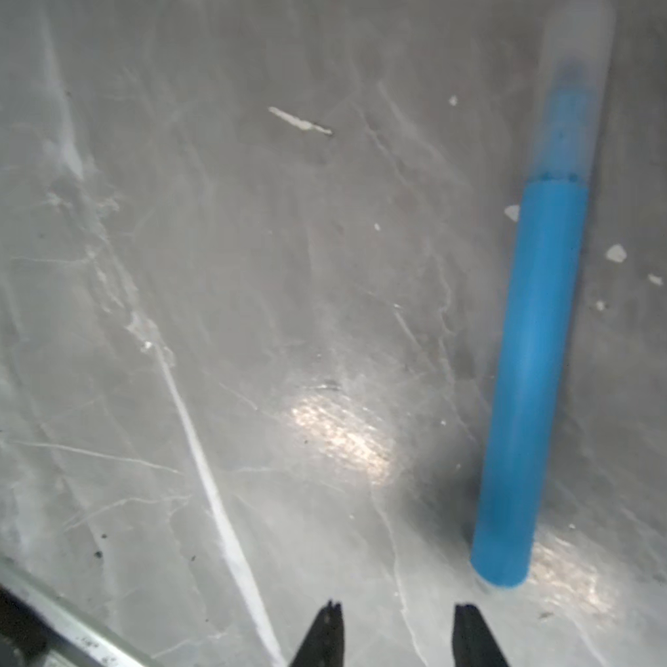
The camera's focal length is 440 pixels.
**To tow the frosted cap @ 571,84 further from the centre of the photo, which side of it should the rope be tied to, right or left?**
Right.

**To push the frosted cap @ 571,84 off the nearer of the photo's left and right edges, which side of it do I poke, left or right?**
Left.

